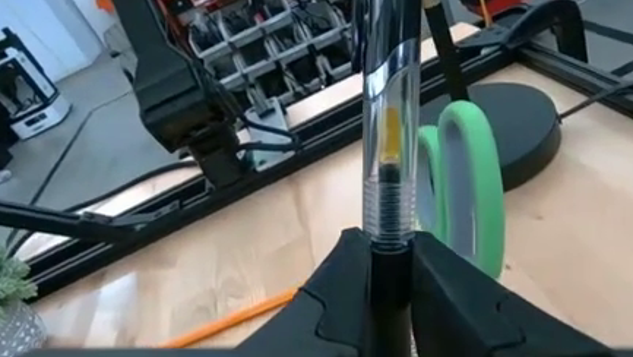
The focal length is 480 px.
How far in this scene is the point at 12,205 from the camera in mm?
522

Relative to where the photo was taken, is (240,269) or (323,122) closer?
(240,269)

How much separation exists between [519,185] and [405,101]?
32.5 cm

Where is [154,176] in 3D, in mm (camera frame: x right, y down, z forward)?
(-239, -4, 714)

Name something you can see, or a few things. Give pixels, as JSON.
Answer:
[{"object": "clear-barrelled pen", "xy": [383, 123]}]

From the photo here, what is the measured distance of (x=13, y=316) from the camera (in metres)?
0.454

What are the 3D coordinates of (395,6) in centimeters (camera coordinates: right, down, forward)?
(1.5, -3.3, 9.0)

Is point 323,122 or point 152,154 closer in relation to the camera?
point 323,122

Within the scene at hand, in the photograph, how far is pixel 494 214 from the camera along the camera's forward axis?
0.158 meters

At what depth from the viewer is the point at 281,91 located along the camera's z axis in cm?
220.6

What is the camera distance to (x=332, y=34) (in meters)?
2.108

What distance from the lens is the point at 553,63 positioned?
47.3 cm

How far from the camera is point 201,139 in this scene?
1.725 ft

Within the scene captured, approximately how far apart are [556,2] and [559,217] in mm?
302

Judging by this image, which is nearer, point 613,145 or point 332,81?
point 613,145

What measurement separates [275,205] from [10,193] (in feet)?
13.133

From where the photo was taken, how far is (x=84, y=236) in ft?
1.787

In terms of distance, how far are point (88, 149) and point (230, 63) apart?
2301mm
